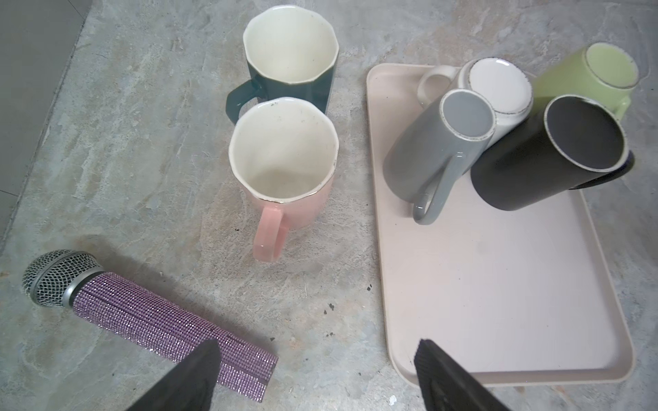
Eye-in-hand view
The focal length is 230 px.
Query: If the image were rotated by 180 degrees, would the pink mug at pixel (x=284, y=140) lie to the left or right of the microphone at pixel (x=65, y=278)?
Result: left
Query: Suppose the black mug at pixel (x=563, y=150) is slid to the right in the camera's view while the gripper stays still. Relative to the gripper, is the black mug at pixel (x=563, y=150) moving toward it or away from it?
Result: away from it
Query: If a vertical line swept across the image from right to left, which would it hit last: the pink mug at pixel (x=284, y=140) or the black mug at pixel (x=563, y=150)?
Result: the pink mug
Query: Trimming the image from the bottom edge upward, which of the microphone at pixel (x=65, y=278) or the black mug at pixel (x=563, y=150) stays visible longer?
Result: the black mug
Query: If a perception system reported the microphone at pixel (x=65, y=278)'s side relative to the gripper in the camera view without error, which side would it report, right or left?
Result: left
